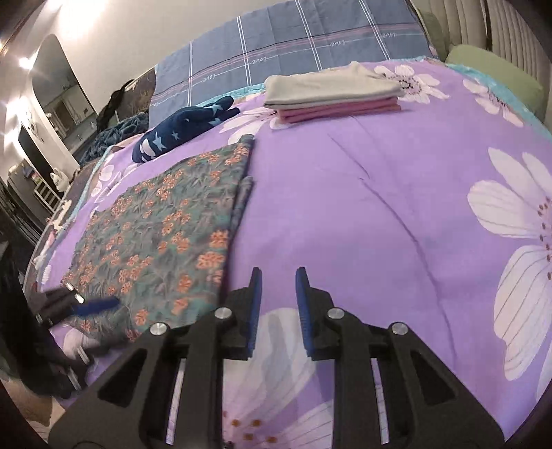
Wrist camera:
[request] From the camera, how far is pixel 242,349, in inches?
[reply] about 3 in
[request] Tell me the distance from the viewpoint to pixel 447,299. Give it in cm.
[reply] about 9 cm
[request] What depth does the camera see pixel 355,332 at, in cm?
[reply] about 7 cm
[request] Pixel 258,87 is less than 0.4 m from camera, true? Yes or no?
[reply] no
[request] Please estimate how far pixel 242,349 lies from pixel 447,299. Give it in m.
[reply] about 0.11 m
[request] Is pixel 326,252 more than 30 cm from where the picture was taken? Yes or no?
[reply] no
